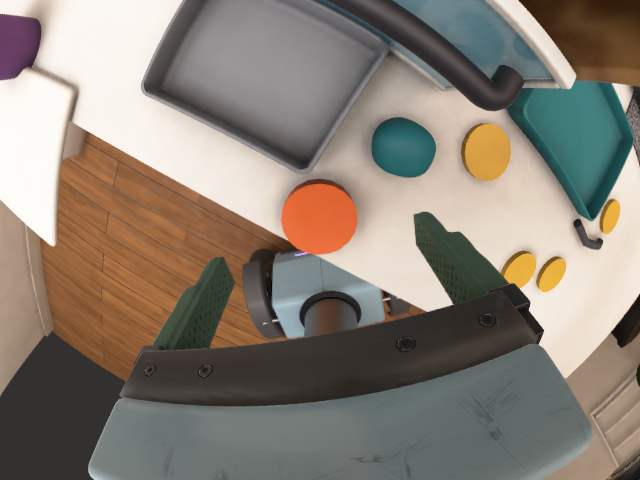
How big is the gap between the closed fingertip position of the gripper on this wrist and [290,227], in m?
0.086

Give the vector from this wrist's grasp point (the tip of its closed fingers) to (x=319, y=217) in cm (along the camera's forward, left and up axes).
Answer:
(7.7, 0.0, 2.5)

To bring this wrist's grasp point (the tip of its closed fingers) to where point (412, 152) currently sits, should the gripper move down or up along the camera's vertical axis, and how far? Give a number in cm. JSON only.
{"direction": "up", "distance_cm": 7.1}

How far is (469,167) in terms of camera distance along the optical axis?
0.218 m

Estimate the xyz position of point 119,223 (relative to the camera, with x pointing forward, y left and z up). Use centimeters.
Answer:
(108.3, 99.0, 8.1)

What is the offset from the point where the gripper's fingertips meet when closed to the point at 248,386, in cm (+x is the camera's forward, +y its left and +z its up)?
(-9.8, 1.6, -2.8)

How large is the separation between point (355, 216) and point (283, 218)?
61 millimetres

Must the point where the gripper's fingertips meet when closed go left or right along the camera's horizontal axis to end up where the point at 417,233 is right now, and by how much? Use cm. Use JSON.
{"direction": "right", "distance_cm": 5.4}

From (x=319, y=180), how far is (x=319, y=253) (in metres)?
0.065

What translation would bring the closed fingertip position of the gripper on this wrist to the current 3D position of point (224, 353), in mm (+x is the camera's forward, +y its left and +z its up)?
(-87, 25, -24)

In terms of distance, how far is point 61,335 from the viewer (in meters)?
1.549

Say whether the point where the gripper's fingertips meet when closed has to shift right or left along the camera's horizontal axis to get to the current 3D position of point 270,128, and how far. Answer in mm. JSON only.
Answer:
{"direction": "left", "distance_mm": 40}

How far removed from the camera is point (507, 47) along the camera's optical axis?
7.5 cm

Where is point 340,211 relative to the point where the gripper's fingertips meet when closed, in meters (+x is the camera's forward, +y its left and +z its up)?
(0.074, -0.018, 0.030)

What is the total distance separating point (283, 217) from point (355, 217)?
0.201 ft

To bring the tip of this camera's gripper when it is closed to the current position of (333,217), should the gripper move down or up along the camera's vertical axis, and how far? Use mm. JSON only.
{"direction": "up", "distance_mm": 25}

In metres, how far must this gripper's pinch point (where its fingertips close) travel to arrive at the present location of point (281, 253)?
0.839

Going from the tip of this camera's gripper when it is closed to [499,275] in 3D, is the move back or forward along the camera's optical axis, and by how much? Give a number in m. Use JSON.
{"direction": "back", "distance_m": 0.071}

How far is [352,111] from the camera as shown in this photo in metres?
0.206

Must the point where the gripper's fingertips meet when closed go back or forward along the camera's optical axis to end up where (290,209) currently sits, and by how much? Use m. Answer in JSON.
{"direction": "forward", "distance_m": 0.073}
